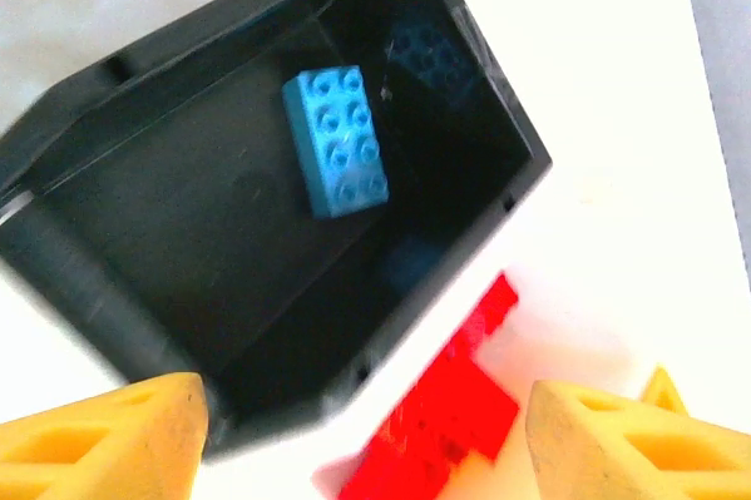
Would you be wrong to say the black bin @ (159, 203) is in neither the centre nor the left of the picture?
yes
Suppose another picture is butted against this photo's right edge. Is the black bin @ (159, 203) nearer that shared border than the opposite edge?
no
